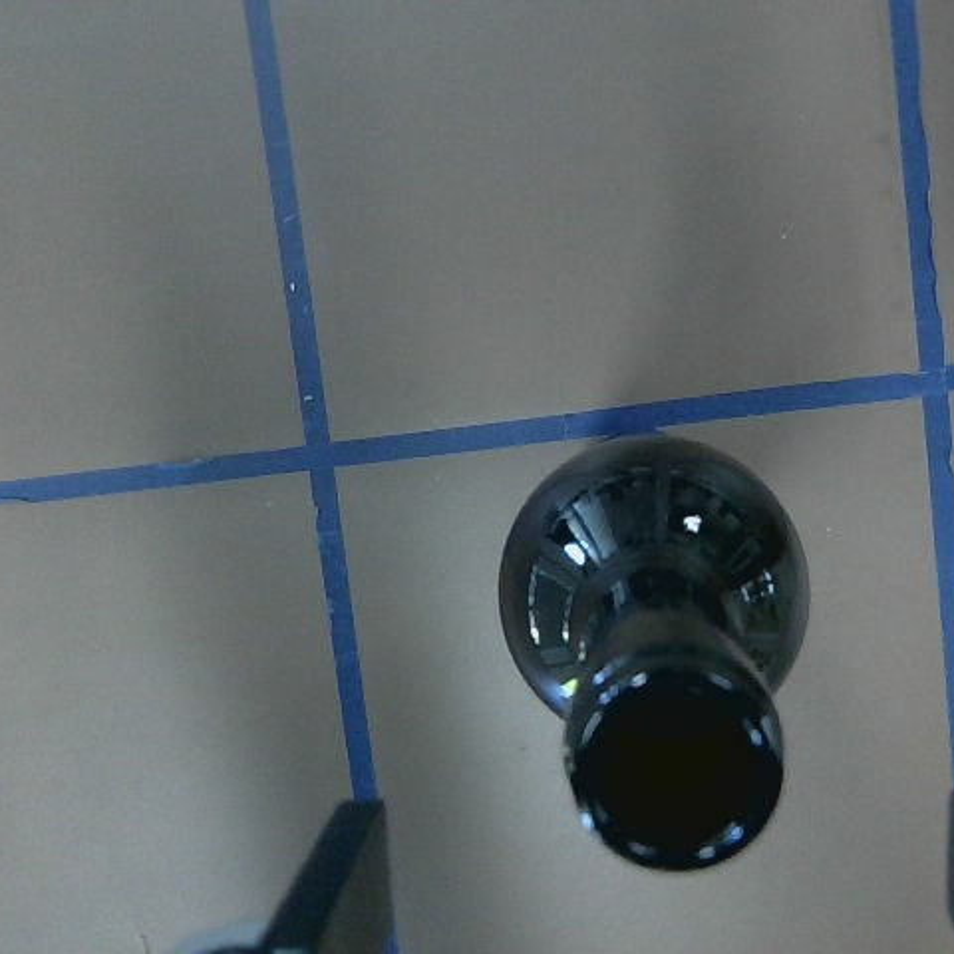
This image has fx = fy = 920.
What movement along the gripper's own three axes takes its tips to the wine at pixel column 658, row 636? left: 0 cm; up: 4 cm; back: 3 cm
